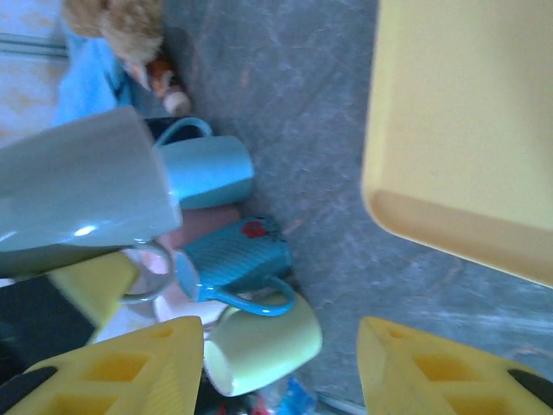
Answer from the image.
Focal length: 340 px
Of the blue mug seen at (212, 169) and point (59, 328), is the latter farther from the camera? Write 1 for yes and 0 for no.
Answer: 0
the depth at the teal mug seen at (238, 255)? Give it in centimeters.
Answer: Its depth is about 33.6 cm.
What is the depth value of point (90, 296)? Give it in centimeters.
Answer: Maybe 16.8 cm.
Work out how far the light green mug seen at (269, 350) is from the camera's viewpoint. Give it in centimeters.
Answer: I'd say 31.9 cm.
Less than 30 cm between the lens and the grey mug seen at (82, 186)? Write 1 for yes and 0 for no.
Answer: 1
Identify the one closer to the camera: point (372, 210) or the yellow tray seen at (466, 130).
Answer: The yellow tray seen at (466, 130).
